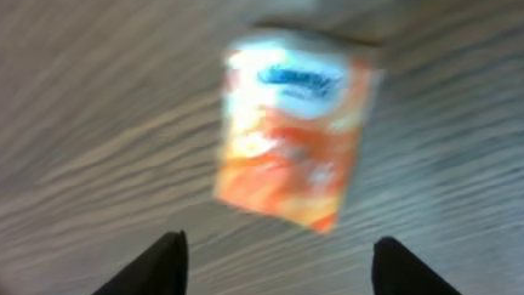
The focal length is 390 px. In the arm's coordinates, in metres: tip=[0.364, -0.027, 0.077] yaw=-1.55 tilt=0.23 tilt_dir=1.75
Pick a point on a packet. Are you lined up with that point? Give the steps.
Packet: pixel (294, 128)
Going straight down, the gripper lands at: (317, 142)
Gap right in the image ≈ -0.009 m
Gap up in the image ≈ 0.005 m
Image right, in the arm's axes = (cos(yaw), sin(yaw)) = (cos(-1.55), sin(-1.55)) = (0.021, -1.000)
Image up, in the arm's axes = (-sin(yaw), cos(yaw)) = (1.000, 0.021)
Move = gap right * image right + gap up * image up = -0.009 * (0.021, -1.000) + 0.005 * (1.000, 0.021) = (0.005, 0.009) m
New position = tip + move = (0.364, -0.027) + (0.005, 0.009) = (0.369, -0.018) m
Length of the move = sqrt(0.005^2 + 0.009^2) = 0.010 m
Lined up (within 0.02 m)? 0.010 < 0.02, so yes
